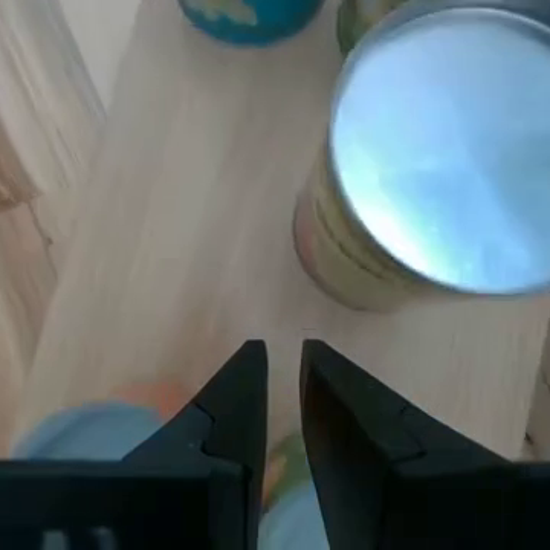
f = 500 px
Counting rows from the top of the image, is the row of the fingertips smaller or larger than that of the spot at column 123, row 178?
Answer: larger
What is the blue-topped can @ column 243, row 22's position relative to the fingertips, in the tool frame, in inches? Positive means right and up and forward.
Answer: (0, 3, 5)
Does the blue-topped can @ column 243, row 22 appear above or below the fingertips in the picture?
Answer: above
